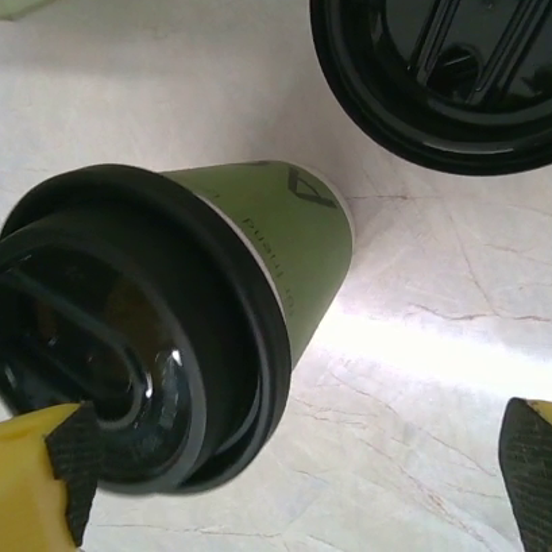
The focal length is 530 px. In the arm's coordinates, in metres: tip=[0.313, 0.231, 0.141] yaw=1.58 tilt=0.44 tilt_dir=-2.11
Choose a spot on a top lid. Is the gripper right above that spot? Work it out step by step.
Top lid: pixel (493, 35)
Going straight down, the gripper lands at: (419, 246)
Gap right in the picture ≈ 0.024 m
Gap up in the picture ≈ 0.073 m
Picture right, in the arm's axes = (cos(yaw), sin(yaw)) = (cos(1.58), sin(1.58)) = (-0.009, 1.000)
Picture up, in the arm's axes = (-sin(yaw), cos(yaw)) = (-1.000, -0.009)
Move = gap right × picture right + gap up × picture up = 0.024 × (-0.009, 1.000) + 0.073 × (-1.000, -0.009) = (-0.073, 0.023) m
Goal = tip + move = (0.313, 0.231) + (-0.073, 0.023) = (0.240, 0.254) m
Length of the move = √((-0.073)² + 0.023²) = 0.077 m
Lined up (within 0.02 m)? 0.077 ≥ 0.02, so no
